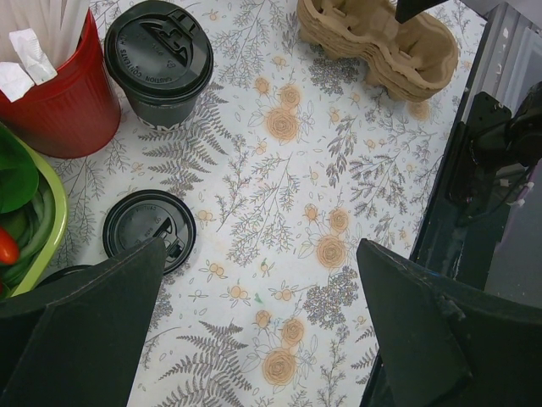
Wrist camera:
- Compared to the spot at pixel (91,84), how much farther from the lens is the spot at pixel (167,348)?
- 8.9 cm
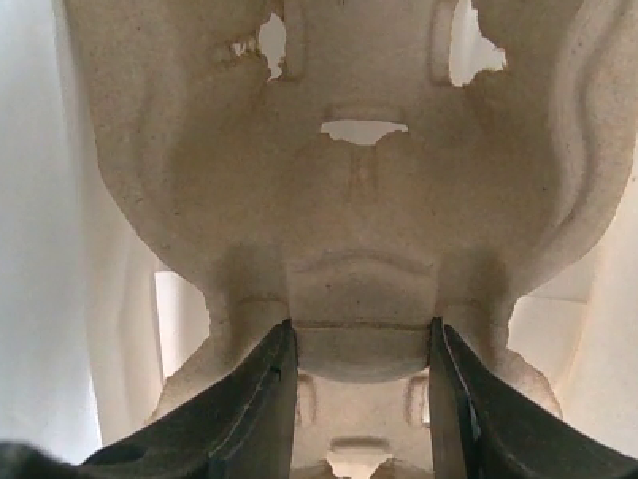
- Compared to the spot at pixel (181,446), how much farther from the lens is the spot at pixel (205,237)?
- 5.7 cm
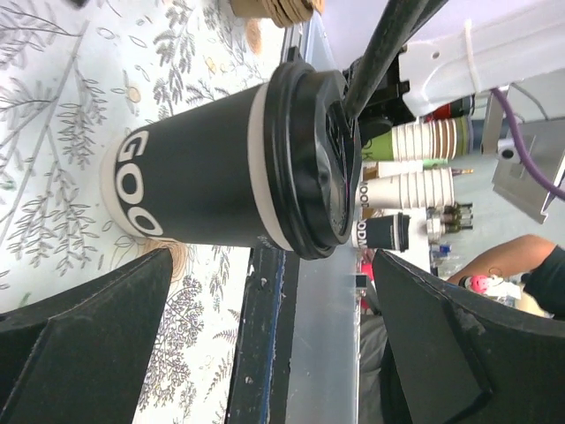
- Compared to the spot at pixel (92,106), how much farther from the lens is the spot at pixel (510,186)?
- 66.1 cm
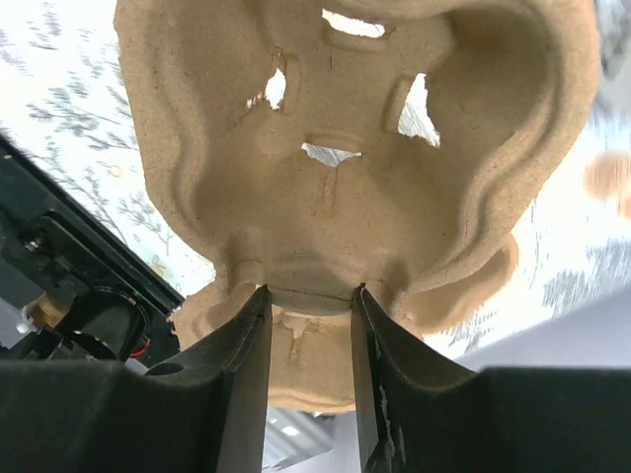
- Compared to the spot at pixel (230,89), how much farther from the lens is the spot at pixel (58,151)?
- 17.4 cm
